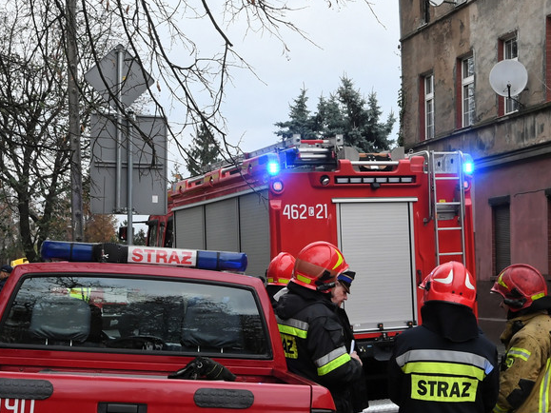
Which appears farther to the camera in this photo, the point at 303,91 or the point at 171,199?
the point at 303,91

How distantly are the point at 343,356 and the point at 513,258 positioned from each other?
59.4 feet

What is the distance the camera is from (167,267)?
5.71 m

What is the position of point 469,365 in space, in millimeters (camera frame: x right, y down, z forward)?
(943, 778, 4758)

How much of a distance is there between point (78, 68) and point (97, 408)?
12.3 feet

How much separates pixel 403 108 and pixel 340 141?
18176mm

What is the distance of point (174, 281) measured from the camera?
221 inches

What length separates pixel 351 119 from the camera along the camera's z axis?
121 feet

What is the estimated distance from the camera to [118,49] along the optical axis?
22.9 feet

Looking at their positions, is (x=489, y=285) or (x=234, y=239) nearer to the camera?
(x=234, y=239)

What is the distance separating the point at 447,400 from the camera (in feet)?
15.6

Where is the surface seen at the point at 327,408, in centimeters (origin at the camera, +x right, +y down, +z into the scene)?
(22, 86, 419)

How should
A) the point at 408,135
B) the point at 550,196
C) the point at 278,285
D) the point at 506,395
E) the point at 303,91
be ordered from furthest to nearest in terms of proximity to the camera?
the point at 303,91
the point at 408,135
the point at 550,196
the point at 278,285
the point at 506,395

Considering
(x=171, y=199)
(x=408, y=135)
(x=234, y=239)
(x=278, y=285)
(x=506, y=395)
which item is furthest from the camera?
(x=408, y=135)

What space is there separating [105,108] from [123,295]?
2339mm

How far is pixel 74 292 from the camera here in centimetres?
555

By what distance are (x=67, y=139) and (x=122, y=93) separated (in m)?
3.51

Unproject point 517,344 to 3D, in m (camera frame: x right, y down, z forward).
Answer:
(1.27, 0.73, 5.13)

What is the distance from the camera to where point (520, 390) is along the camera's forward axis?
196 inches

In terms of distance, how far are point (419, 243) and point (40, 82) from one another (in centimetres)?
450

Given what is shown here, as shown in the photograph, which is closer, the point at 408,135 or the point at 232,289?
the point at 232,289

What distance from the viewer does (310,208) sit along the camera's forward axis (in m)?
10.4

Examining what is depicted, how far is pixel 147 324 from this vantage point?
5544 mm
